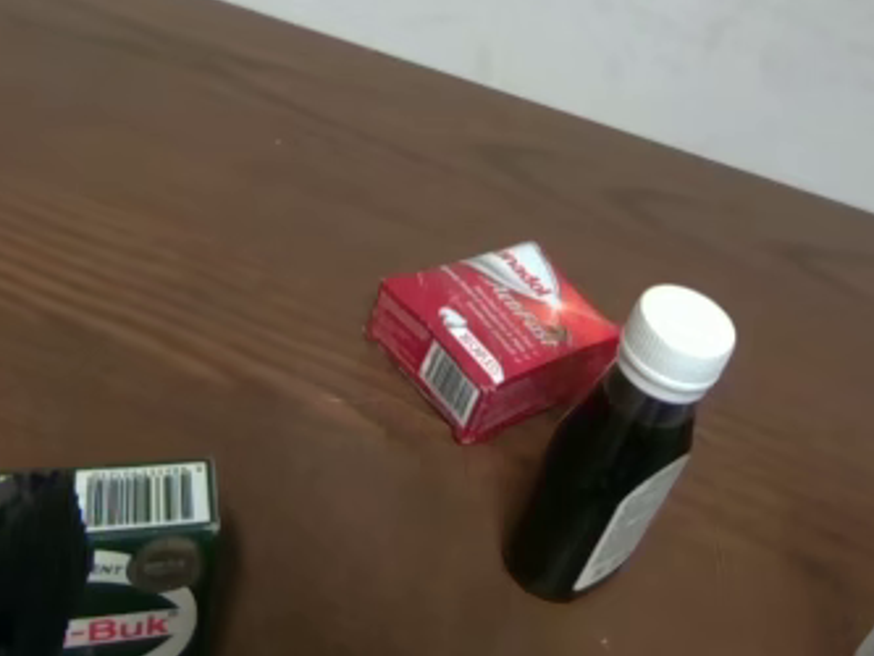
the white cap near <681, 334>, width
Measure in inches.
About 1.2 in, judging by the image.
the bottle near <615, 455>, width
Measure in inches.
About 1.5 in, judging by the image.
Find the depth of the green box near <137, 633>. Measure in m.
0.217 m or so.
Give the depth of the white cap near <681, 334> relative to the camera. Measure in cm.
24.3 cm, roughly.
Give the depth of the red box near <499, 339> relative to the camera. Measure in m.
I'd estimate 0.333 m.
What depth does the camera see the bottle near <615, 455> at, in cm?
Roughly 25.6 cm from the viewpoint.
